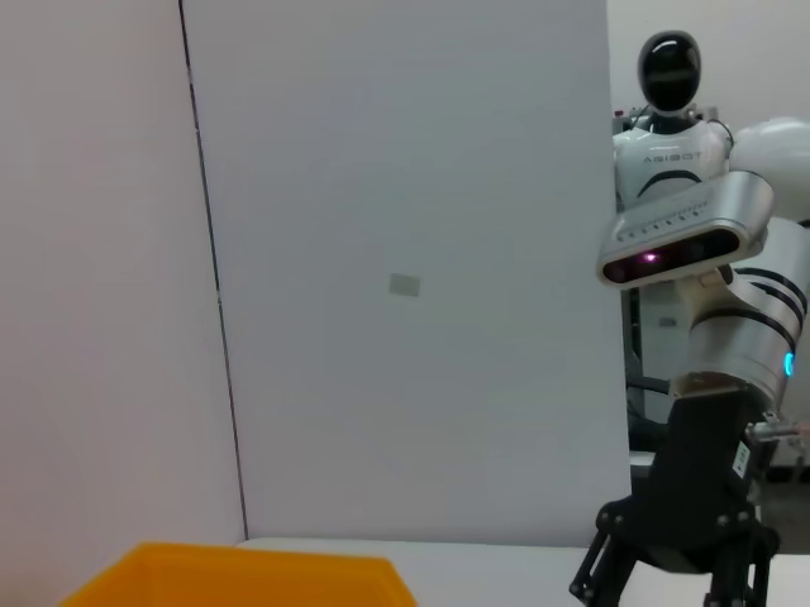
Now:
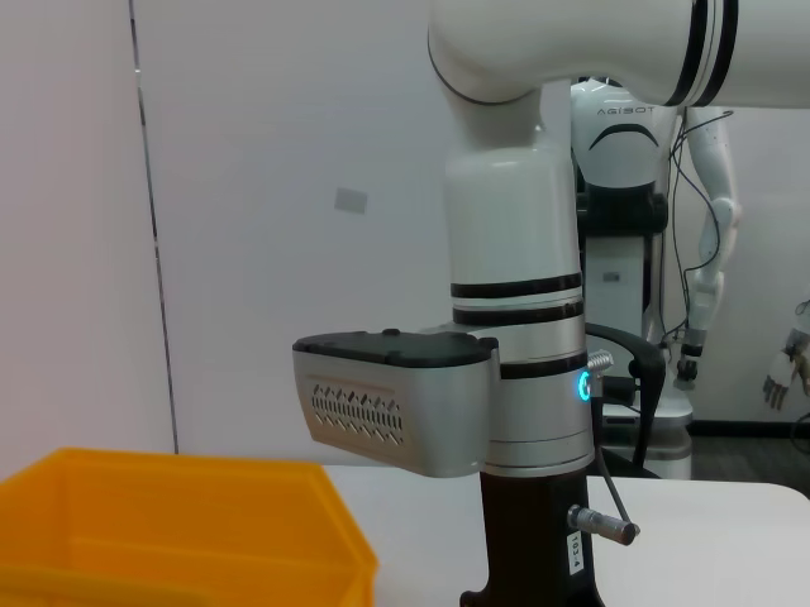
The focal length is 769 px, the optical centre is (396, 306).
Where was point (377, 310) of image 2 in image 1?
[434, 387]
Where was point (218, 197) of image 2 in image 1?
[279, 285]
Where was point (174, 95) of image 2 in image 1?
[237, 192]
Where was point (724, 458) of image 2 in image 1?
[796, 505]
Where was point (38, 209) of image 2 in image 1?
[117, 310]
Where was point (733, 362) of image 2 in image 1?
[799, 404]
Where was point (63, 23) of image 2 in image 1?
[137, 137]
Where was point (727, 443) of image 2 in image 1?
[798, 488]
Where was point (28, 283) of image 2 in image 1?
[109, 381]
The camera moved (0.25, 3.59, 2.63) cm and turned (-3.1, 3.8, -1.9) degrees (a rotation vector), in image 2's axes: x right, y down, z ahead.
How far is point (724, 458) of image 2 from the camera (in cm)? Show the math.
Same point in image 1: (796, 505)
Lens distortion: small
Corrected for the turn = (796, 505) rotated by (3.1, -3.8, 1.9) degrees = (723, 467)
Shift in y = 467 - 458 = 9 px, too small to triangulate
Estimated depth ~ 264.3 cm
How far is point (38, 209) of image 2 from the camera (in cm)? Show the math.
Same point in image 1: (117, 310)
Lens distortion: small
Corrected for the turn = (117, 310) rotated by (3.1, -3.8, 1.9) degrees = (58, 258)
Shift in y = 258 - 209 = 49 px
Pixels from centre = 258 - 306 = -48 px
Depth = (focal length * move down - pixels from centre * move ahead) / shift = (769 * 3.59 - (-48) * 2.63) / 49 = (2760.71 - (-126.24)) / 49 = 2886.95 / 49 = 58.9 cm
